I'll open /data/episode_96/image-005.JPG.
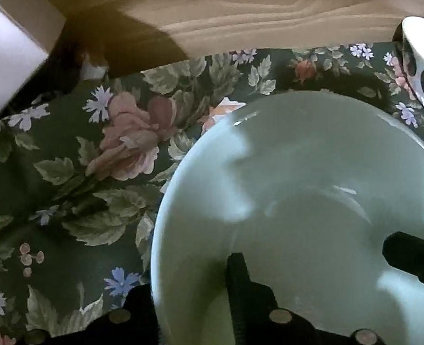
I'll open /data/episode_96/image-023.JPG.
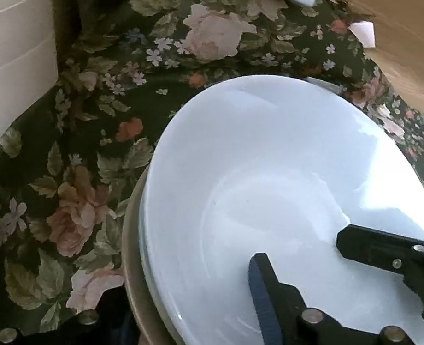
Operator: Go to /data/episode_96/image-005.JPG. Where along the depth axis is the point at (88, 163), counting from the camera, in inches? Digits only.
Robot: 4.5
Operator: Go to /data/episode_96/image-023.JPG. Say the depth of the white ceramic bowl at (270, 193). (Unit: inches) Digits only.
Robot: 5.5
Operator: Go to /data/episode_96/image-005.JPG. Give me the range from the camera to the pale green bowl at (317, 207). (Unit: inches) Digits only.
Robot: 5.6
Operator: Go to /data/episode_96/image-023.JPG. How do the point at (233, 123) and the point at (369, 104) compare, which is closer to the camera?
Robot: point at (233, 123)
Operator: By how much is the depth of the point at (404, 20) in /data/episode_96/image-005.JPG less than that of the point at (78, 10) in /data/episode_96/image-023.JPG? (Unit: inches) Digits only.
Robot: 1.9
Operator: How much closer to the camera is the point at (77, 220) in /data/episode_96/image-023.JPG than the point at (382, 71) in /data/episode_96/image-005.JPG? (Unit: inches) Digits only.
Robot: 2.2
